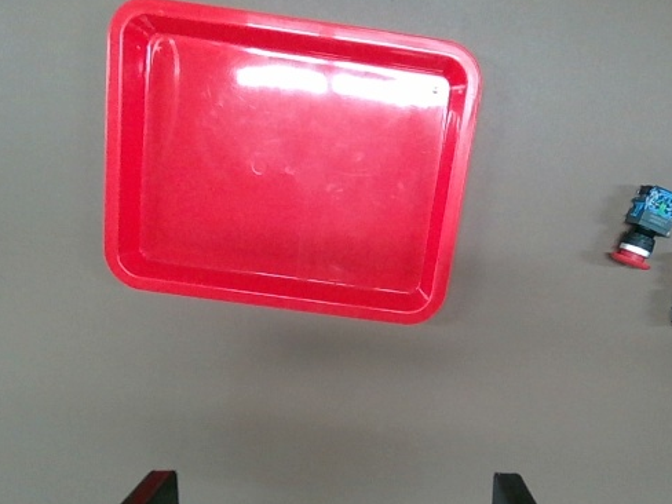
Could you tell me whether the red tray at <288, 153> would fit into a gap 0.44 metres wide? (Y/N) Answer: Y
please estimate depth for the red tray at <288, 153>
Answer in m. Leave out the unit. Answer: 0.515
